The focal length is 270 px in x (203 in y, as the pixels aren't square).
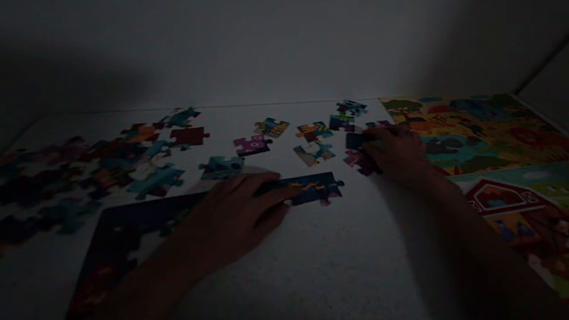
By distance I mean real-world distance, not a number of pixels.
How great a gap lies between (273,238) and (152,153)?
9.12 inches

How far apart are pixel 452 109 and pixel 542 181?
0.701 ft

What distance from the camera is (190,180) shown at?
0.40 m

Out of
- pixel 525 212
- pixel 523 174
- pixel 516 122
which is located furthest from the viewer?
pixel 516 122

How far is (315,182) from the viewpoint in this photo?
0.39 metres

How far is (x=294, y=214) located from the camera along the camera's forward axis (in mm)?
361

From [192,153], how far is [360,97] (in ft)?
1.05

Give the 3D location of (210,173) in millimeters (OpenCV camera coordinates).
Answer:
(-96, 19, 407)

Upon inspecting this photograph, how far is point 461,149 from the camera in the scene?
1.372 feet

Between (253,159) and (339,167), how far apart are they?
0.12 m

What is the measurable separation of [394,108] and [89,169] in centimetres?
48.6

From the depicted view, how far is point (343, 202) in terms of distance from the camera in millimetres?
369

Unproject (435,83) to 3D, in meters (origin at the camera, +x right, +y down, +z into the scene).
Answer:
(0.313, -0.203, 0.497)

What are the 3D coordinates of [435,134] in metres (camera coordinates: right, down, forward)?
(0.259, -0.053, 0.439)

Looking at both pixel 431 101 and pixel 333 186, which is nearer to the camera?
pixel 333 186

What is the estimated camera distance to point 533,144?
42.7 centimetres

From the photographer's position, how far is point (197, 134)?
0.45 metres

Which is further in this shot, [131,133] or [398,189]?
[131,133]

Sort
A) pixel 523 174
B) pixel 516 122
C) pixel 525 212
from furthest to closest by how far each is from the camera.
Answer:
1. pixel 516 122
2. pixel 523 174
3. pixel 525 212

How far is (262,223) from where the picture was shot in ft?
1.09

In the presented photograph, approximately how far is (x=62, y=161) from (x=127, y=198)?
135mm

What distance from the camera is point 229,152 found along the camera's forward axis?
428mm

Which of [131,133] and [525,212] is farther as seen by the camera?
[131,133]
